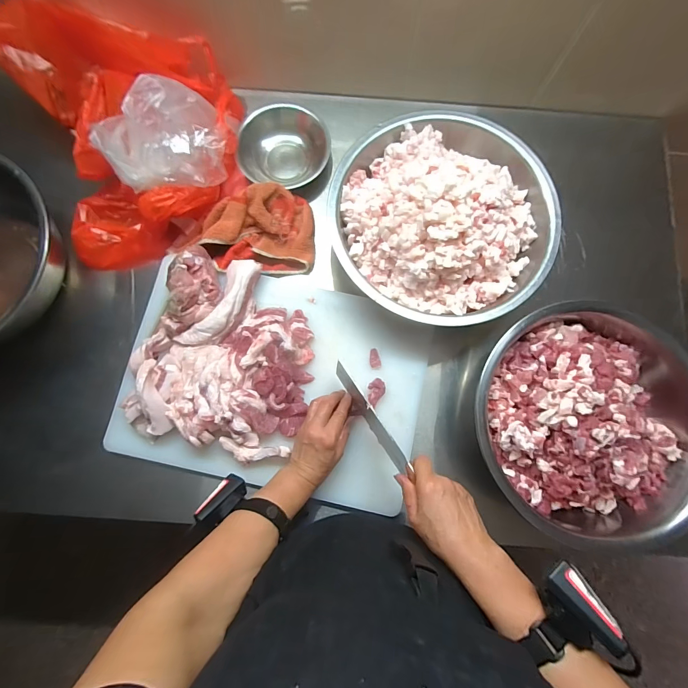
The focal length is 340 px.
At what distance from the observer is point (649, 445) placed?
50.4 centimetres

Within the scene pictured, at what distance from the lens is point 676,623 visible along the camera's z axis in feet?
3.983

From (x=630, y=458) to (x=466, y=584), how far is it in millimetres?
293

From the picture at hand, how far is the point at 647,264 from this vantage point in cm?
63.0

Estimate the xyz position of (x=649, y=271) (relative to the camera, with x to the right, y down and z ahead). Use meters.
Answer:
(0.565, -0.134, 0.627)

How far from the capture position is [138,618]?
11.34 inches

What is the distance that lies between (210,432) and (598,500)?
593 mm

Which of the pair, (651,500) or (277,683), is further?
(651,500)

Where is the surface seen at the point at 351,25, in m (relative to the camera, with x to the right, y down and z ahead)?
(0.017, -0.680, 0.723)

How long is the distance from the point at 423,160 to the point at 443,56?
47.5 cm

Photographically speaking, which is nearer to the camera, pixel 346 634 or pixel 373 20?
pixel 346 634

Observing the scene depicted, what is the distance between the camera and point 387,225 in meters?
0.496

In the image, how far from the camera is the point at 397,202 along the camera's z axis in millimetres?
487

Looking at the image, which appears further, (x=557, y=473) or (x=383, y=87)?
(x=383, y=87)

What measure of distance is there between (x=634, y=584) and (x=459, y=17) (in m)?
1.848

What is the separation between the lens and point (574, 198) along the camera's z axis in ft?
2.422

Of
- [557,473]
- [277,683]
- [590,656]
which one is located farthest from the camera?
[557,473]

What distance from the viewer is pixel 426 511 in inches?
15.45

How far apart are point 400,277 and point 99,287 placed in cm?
56.6

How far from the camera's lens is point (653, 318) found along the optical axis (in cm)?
62.6

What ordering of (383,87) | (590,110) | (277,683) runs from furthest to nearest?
(383,87)
(590,110)
(277,683)

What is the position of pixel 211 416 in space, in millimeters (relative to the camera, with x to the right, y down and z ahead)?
(-195, 107, 499)

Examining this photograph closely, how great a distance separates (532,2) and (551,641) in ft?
3.389
